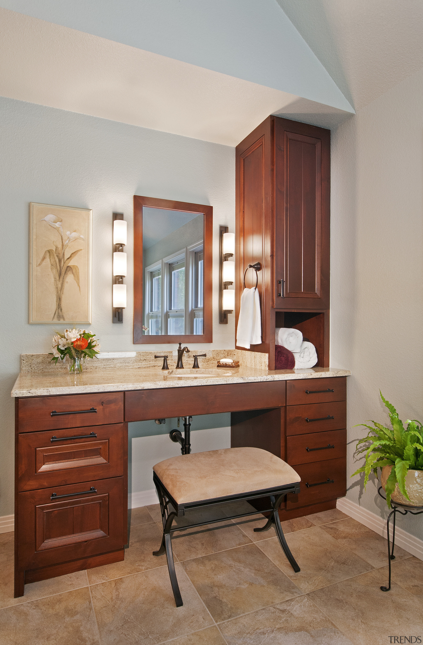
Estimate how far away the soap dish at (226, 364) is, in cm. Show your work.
Edges: (216, 364), (239, 364)
Actual size: about 15.0 cm
Size in pixels = 239 - 216 = 23 px
Focal length: about 390 px
Depth = focal length * actual size / size in pixels = 390 * 15.0 / 23 = 254.3 cm
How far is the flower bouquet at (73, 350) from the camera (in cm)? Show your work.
Edges: (52, 348), (99, 348)
Actual size: about 26.2 cm
Size in pixels = 99 - 52 = 47 px
Depth = focal length * actual size / size in pixels = 390 * 26.2 / 47 = 217.4 cm
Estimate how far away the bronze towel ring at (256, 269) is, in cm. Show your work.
Edges: (260, 263), (255, 289)
Actual size: about 17.7 cm
Size in pixels = sqrt((260 - 255)^2 + (289 - 263)^2) = 26 px
Depth = focal length * actual size / size in pixels = 390 * 17.7 / 26 = 265.5 cm
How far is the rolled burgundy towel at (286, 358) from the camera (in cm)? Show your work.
Edges: (278, 344), (278, 369)
Actual size: about 15.7 cm
Size in pixels = 369 - 344 = 25 px
Depth = focal length * actual size / size in pixels = 390 * 15.7 / 25 = 244.9 cm
